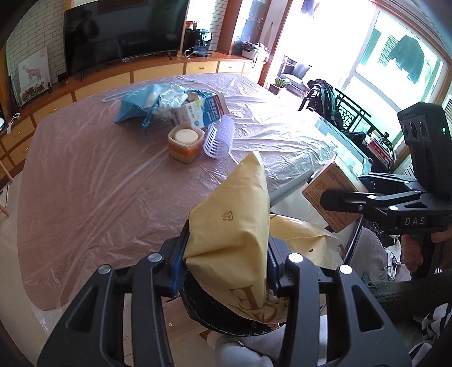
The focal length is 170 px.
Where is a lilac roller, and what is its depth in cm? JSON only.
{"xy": [220, 138], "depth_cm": 22.3}
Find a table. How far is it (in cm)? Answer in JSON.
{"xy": [99, 183], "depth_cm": 18.5}
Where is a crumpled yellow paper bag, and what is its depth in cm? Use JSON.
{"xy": [237, 226], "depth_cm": 8.0}
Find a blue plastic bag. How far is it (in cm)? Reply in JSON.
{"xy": [147, 103], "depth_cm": 21.8}
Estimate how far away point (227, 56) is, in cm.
182.6
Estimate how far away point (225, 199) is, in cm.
9.4
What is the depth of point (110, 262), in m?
0.137
